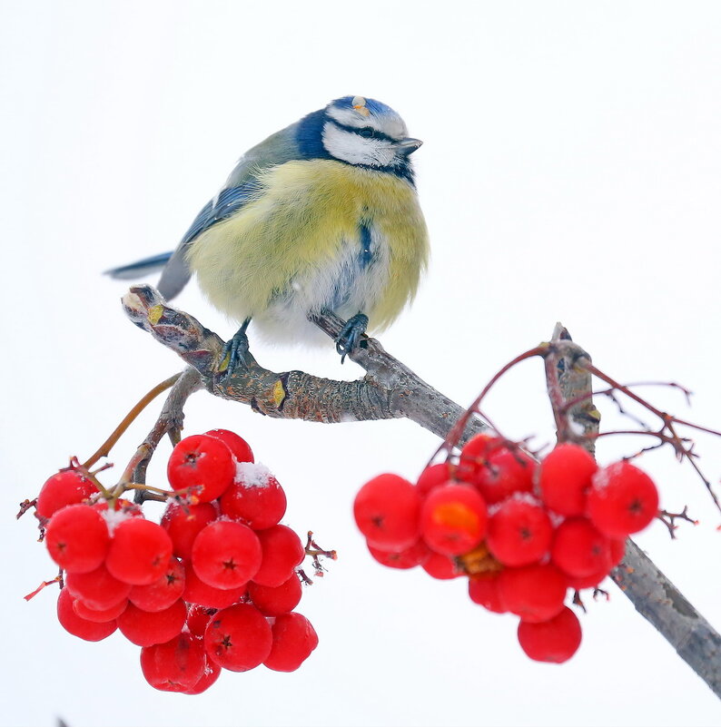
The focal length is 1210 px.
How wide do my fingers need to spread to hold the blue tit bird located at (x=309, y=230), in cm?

6.5

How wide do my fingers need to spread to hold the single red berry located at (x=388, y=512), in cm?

1.2

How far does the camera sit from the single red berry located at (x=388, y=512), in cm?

19.1

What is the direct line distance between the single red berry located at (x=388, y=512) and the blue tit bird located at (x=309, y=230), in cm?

16.9

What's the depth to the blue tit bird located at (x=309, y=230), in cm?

34.7

